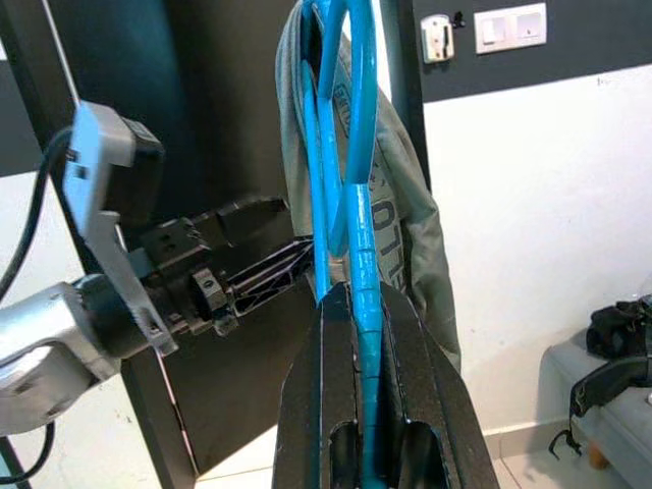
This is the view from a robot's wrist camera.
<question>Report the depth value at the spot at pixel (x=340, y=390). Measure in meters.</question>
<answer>Depth: 0.068 m.</answer>
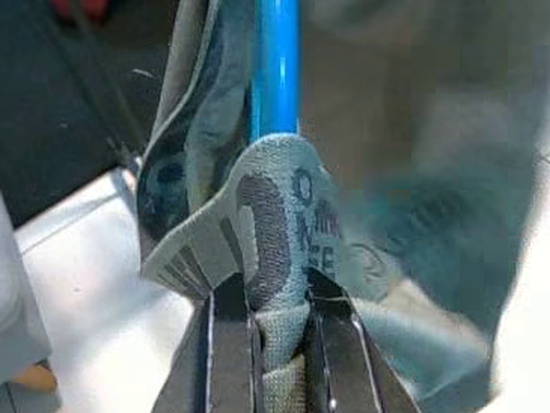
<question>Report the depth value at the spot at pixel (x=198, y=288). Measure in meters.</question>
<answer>Depth: 0.135 m.</answer>
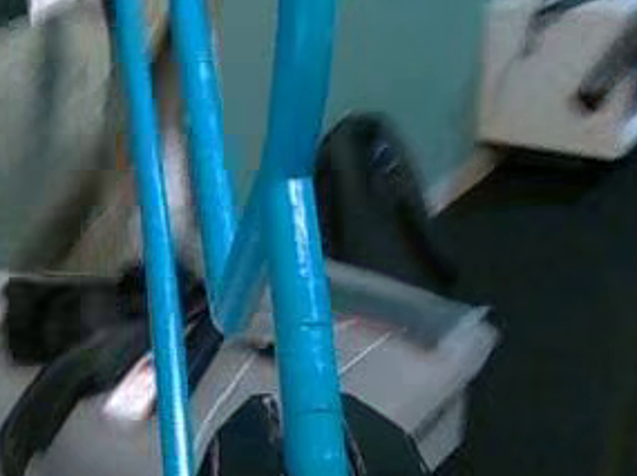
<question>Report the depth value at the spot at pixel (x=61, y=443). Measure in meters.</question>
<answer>Depth: 0.924 m.</answer>
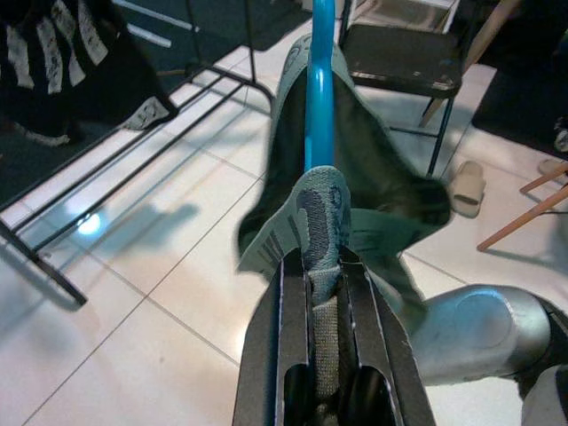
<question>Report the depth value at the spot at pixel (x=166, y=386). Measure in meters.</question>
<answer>Depth: 0.841 m.</answer>
